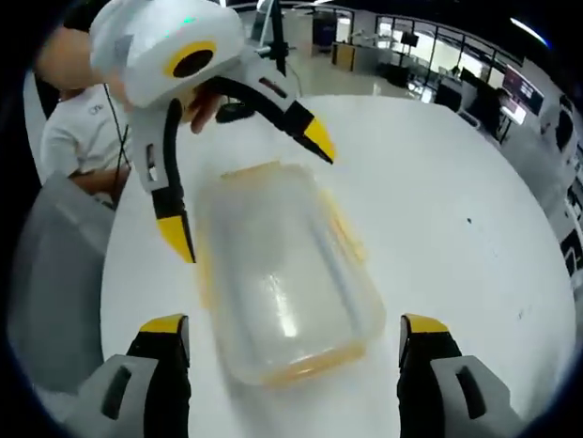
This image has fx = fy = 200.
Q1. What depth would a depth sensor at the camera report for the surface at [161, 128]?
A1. 11 centimeters

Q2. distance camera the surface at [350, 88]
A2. 265 centimeters

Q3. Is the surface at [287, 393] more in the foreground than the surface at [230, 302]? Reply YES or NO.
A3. YES

